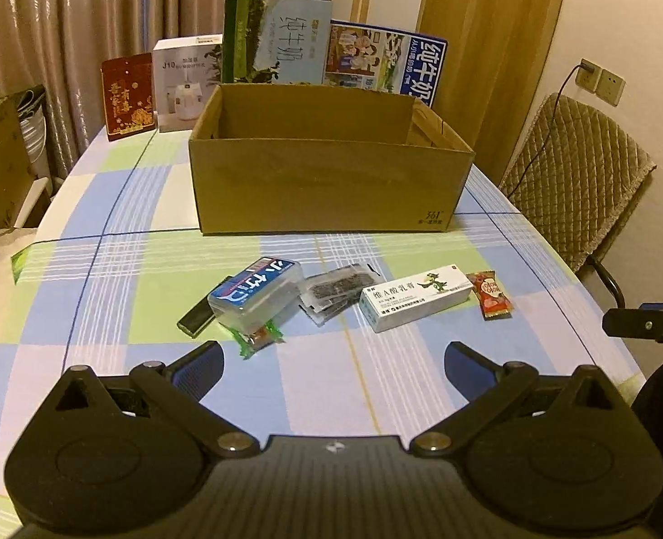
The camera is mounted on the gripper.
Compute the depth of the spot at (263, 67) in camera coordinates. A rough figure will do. It's 55 centimeters away.
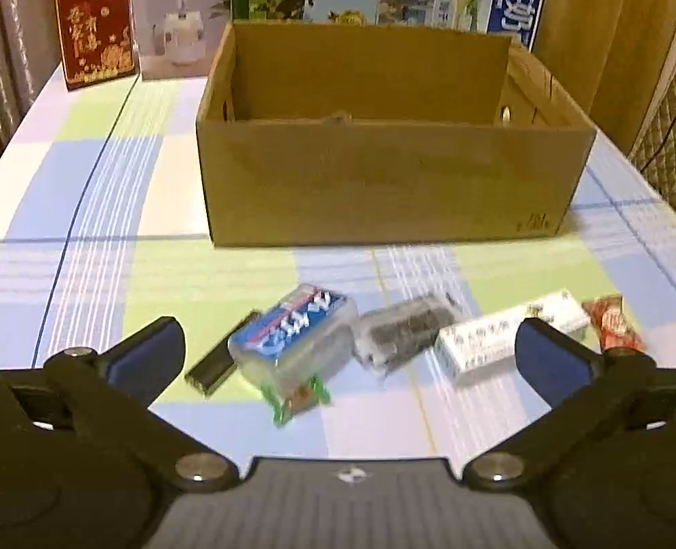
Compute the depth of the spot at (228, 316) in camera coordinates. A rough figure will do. It's 39 centimeters away.
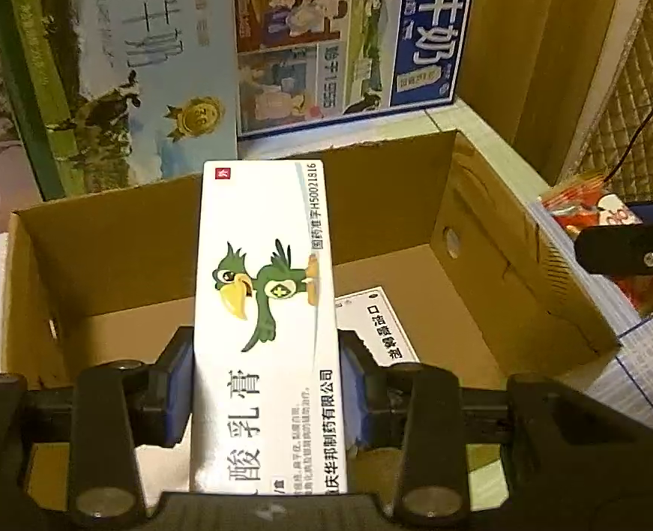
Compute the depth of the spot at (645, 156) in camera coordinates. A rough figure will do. It's 82 centimeters away.
